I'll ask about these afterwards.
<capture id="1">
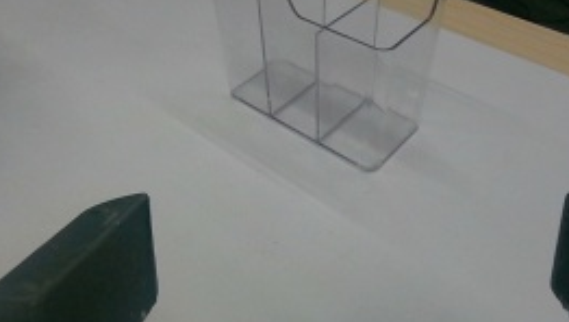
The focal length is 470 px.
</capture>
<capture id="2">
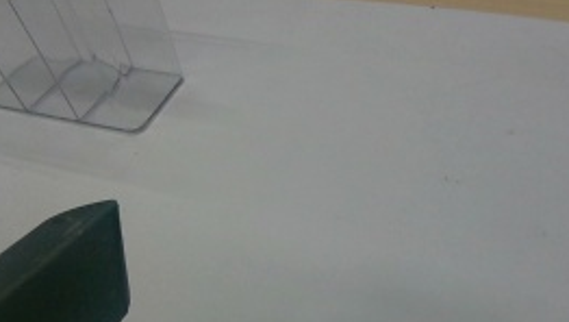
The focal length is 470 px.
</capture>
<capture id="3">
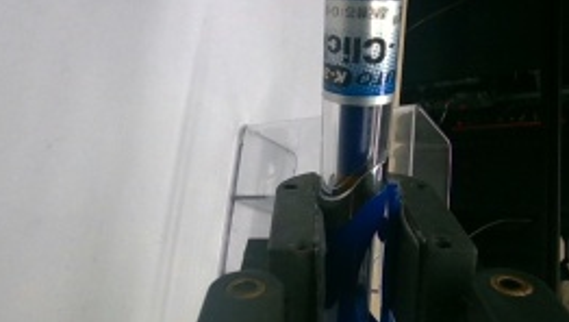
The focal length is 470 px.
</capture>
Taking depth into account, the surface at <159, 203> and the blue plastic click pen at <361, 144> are 0.154 meters apart.
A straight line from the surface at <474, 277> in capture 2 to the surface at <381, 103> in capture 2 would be 0.122 meters long.
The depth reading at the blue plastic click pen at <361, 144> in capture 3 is 0.080 meters.
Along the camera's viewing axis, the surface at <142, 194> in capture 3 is 0.208 meters out.
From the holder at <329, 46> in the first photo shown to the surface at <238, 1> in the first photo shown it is 0.066 meters.
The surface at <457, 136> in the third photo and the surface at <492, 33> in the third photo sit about 0.421 meters from each other.
